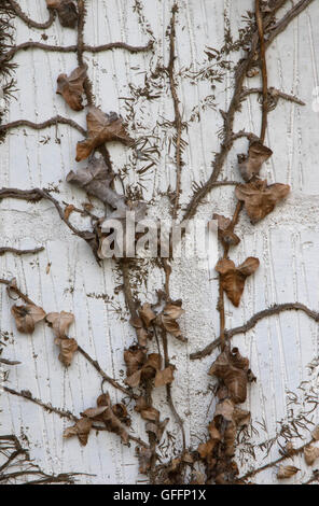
From the camera, how far is the thin twig near 176,111? Report lengths in centimetres. Roughly is fine. Reply in plain English. The thin twig near 176,111 appears at a camera distance of 60 centimeters.
From the camera, how far is the dried plant debris near 101,131? Report lengths in centimetres. Roughly is fine. Reply in plain English. The dried plant debris near 101,131 appears at a camera distance of 59 centimeters.
From the camera, how far is the small withered leaf near 232,374? Report lengths in centimetres. Roughly is fine. Reply in plain English. The small withered leaf near 232,374 appears at a camera distance of 60 centimeters.
From the camera, how far is pixel 303,23? Report lengths in centimetres. Roughly is fine. Reply in plain English. Pixel 303,23 appears at a camera distance of 60 centimeters.
From the camera, how far is pixel 151,93? Report lengths in centimetres. Roughly is fine. Reply in plain English. Pixel 151,93 appears at a camera distance of 60 centimeters.
From the camera, how far is pixel 110,192? Report lengths in centimetres. Roughly is fine. Reply in plain English. Pixel 110,192 appears at a camera distance of 60 centimeters.
camera to pixel 30,149 distance pls
Report lengths in centimetres. Roughly is fine. Reply in plain English. The range from the camera to pixel 30,149 is 61 centimeters.
